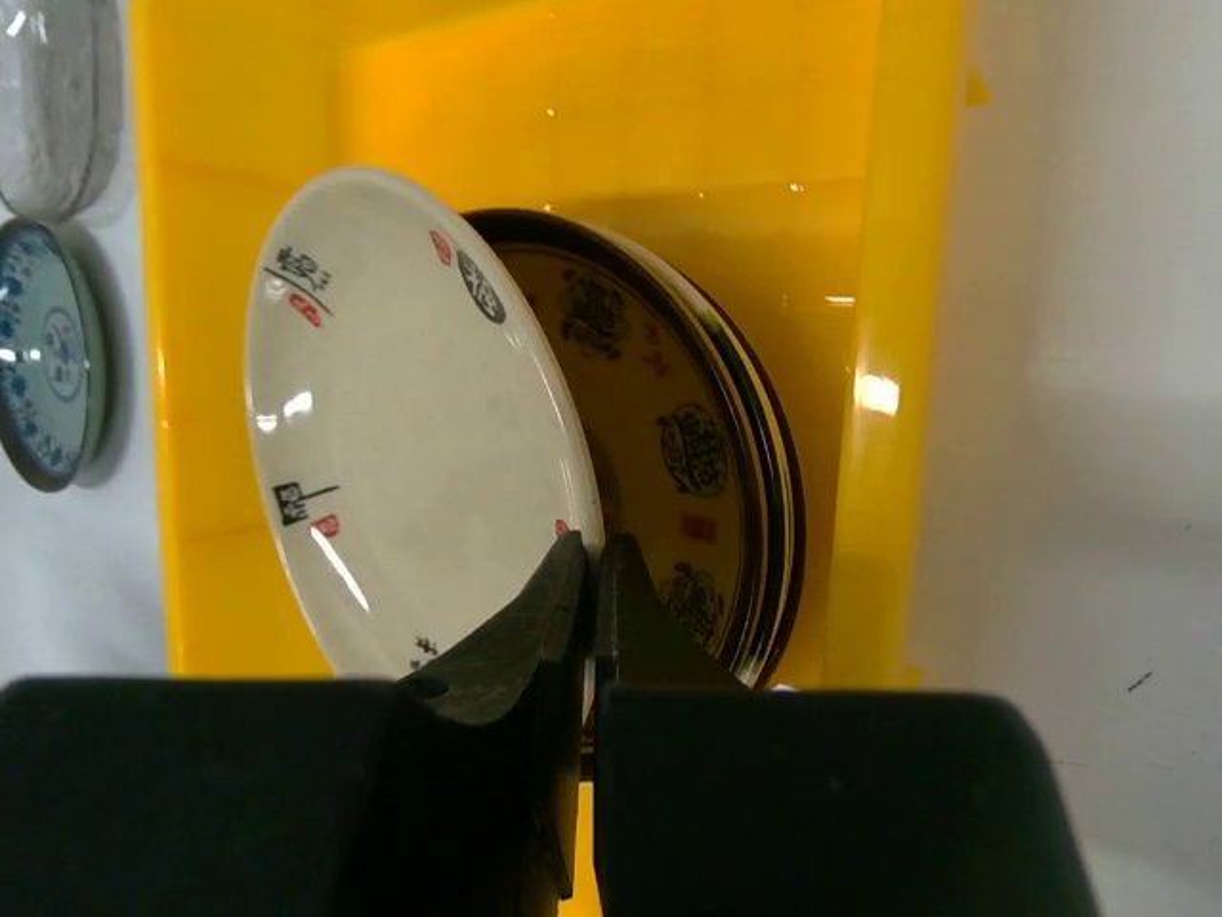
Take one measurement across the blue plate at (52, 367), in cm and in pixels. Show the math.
Actual size: about 14.6 cm
Edge pixels: (52, 234), (52, 490)
Apparent size = 490 - 234 = 256 px
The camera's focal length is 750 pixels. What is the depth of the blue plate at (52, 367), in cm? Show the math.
Depth = focal length * actual size / apparent size = 750 * 14.6 / 256 = 42.8 cm
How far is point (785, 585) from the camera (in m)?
0.167
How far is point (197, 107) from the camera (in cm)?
24.0
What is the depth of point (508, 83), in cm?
22.7
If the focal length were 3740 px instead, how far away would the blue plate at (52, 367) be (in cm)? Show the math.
Depth = focal length * actual size / apparent size = 3740 * 14.6 / 256 = 213.3 cm
